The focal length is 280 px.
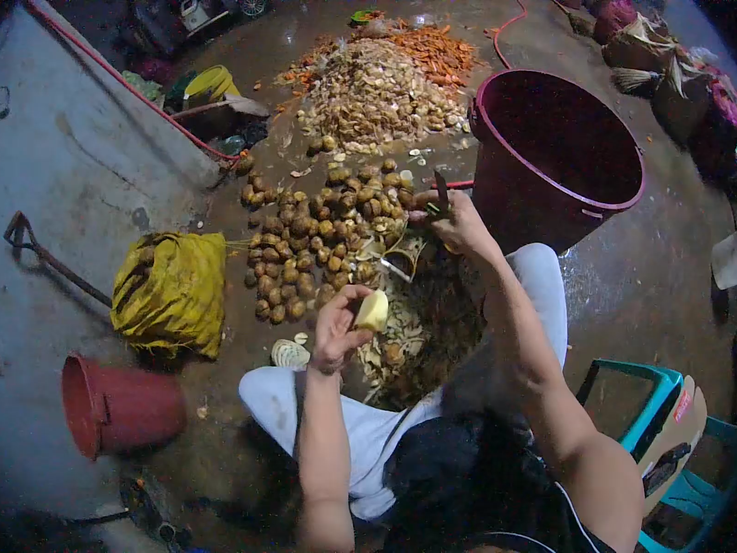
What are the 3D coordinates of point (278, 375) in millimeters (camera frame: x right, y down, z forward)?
(-166, 184, 484)

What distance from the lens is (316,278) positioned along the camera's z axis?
1.058 meters

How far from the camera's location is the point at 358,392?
3.083ft

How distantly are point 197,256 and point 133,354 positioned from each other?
1.536 ft

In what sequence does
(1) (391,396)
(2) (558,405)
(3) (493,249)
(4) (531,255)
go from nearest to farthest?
(2) (558,405) → (3) (493,249) → (4) (531,255) → (1) (391,396)

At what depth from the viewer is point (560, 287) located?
398 mm

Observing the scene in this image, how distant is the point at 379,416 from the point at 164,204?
4.322 ft

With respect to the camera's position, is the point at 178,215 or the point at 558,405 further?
the point at 178,215

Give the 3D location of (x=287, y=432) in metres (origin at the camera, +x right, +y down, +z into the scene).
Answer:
(-0.140, 0.276, 0.430)

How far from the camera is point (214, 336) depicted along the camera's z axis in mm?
988

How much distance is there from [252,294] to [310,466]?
0.850 metres

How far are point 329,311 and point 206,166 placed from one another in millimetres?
1300

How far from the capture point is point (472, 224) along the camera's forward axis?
36.1 cm

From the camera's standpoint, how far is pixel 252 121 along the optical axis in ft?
4.376

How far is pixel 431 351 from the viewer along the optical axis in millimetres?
825

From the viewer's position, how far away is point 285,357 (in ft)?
3.016

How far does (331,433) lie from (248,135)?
4.987ft

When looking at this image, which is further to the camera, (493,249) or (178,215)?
(178,215)

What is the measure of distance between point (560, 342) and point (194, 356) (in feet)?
3.946

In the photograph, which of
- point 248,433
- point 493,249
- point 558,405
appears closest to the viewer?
point 558,405

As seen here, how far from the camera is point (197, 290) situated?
0.865 metres

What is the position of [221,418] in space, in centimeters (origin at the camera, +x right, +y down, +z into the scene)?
(-63.1, 62.2, 99.0)
